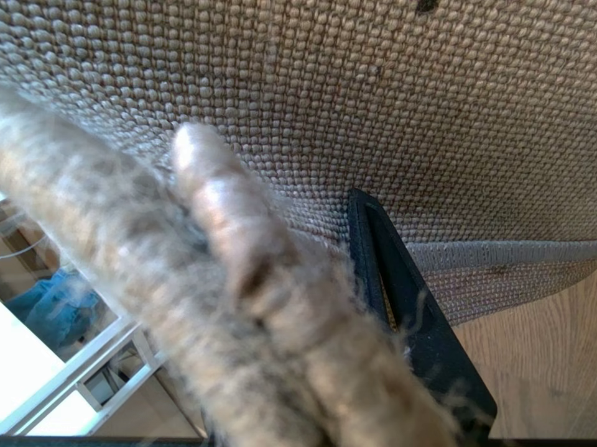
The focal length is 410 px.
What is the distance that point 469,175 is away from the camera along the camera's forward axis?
0.125m

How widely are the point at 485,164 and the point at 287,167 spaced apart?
0.201ft

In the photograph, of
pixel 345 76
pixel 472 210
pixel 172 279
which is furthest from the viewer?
pixel 472 210

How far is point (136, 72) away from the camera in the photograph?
0.309 feet

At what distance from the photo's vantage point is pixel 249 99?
10.3 cm

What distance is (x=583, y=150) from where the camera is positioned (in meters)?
0.129

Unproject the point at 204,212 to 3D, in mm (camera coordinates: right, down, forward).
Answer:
(-19, -2, 80)

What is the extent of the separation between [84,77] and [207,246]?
0.051 m

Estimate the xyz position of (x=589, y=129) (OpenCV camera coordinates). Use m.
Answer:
(0.090, -0.029, 0.126)

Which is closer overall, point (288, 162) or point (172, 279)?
point (172, 279)

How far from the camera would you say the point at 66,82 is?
9.0 cm

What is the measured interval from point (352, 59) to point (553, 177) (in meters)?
0.079

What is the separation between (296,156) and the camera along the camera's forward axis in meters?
0.112

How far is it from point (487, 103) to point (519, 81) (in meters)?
0.010

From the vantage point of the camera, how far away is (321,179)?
11.6cm

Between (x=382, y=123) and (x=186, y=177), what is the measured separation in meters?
0.058

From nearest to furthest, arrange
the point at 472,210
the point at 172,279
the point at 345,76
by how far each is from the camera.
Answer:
the point at 172,279, the point at 345,76, the point at 472,210

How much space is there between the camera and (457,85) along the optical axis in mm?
111

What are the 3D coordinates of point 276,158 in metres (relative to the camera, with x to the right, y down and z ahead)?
(-0.006, -0.018, 0.111)

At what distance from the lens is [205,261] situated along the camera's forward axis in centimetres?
7.6

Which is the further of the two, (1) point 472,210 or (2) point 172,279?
(1) point 472,210

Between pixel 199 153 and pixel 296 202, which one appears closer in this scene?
pixel 199 153
